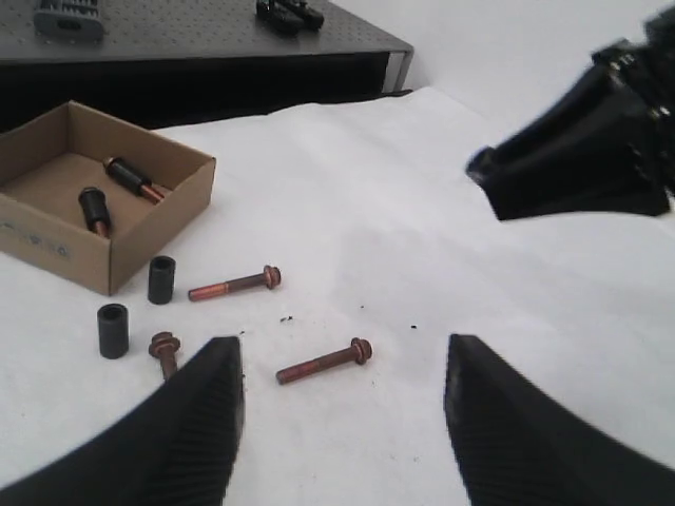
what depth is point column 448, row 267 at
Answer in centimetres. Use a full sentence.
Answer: The estimated depth of point column 448, row 267 from the camera is 51.1 centimeters.
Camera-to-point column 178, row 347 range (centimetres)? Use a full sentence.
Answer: The depth of point column 178, row 347 is 35.3 centimeters.
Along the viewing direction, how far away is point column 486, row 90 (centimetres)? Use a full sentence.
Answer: Point column 486, row 90 appears at a camera distance of 85.5 centimeters.
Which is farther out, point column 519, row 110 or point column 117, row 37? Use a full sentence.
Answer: Of point column 519, row 110 and point column 117, row 37, the one sitting further away is point column 519, row 110.
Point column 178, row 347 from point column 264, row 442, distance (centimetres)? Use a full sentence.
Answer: The real-world distance between point column 178, row 347 and point column 264, row 442 is approximately 8.7 centimeters.
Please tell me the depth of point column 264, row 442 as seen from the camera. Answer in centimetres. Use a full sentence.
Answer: In camera coordinates, point column 264, row 442 has a depth of 31.8 centimeters.
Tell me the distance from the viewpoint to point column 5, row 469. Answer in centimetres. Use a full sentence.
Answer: As far as I can tell, point column 5, row 469 is 27.0 centimeters from the camera.
